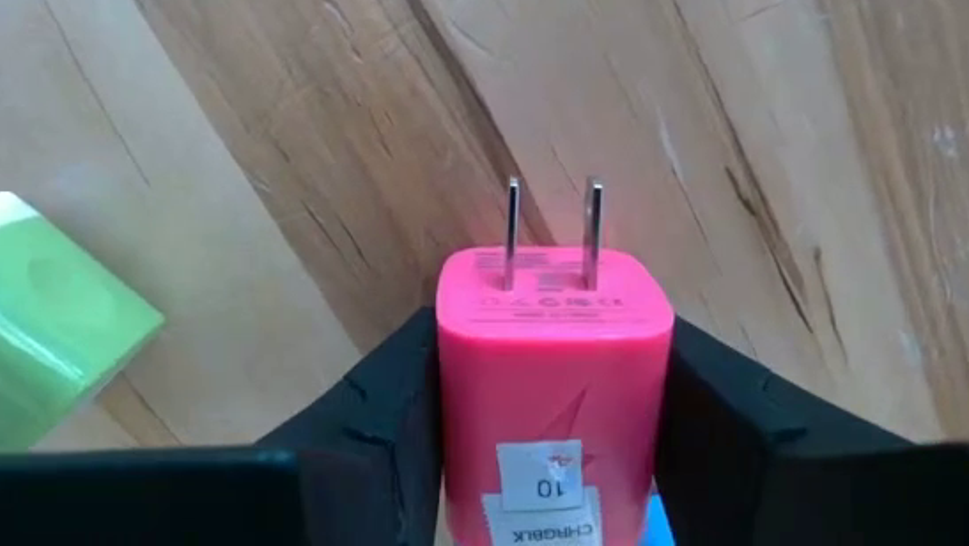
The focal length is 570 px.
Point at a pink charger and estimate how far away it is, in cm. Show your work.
Location: (555, 358)
Endpoints: (440, 361), (668, 361)
Size in the image = 668 - 440 = 228 px
True size ≈ 3.2 cm
Depth = focal length * true size / size in the image = 570 * 3.2 / 228 = 8.0 cm
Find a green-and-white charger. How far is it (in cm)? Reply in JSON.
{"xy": [13, 325], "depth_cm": 8.6}
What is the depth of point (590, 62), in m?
0.093
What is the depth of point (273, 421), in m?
0.113
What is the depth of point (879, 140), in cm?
9.8
